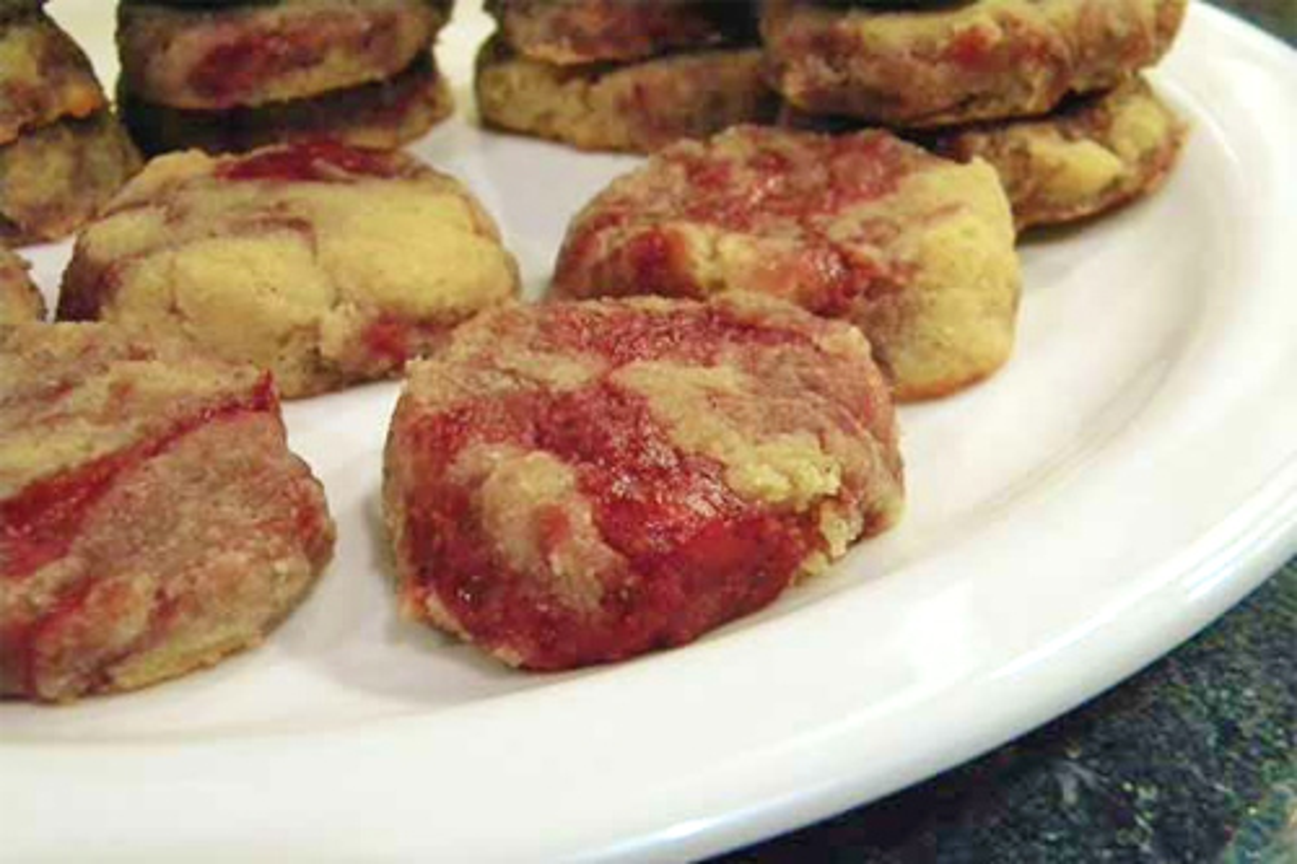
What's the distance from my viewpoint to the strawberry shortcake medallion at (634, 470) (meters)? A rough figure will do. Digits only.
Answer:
0.24
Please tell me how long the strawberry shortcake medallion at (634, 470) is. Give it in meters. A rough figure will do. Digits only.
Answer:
0.05
